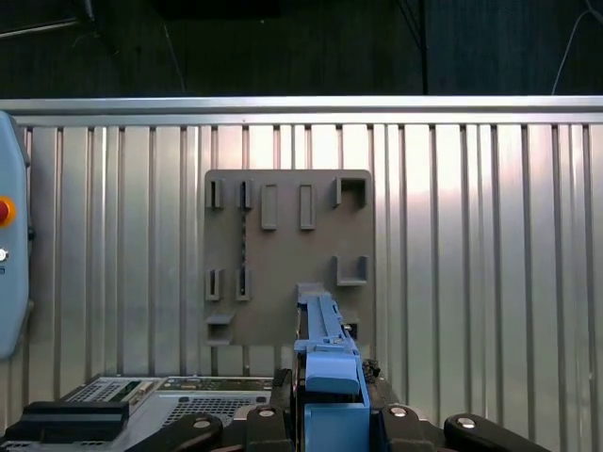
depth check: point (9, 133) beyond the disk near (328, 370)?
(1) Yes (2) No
(1)
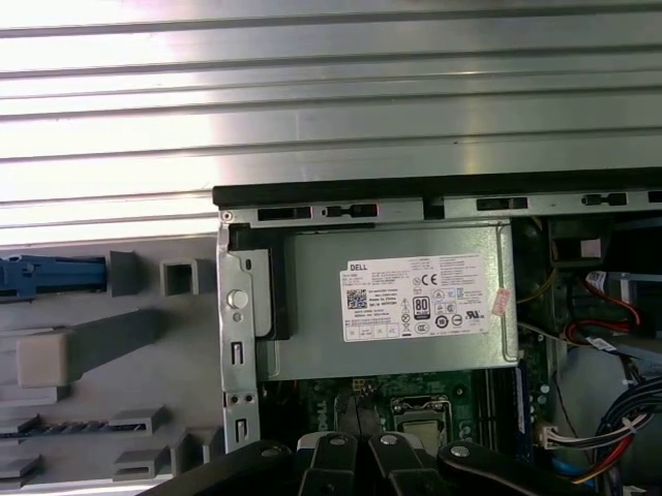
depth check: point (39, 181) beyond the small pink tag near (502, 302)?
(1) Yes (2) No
(1)
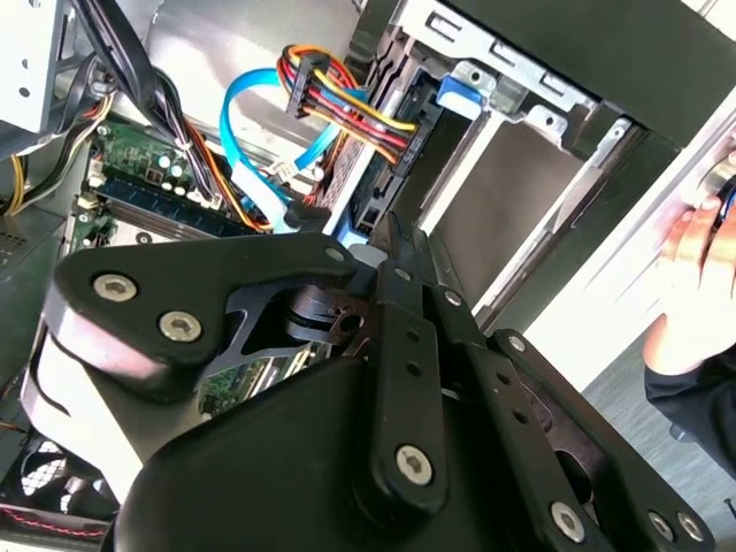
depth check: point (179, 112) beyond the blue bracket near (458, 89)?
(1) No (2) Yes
(2)
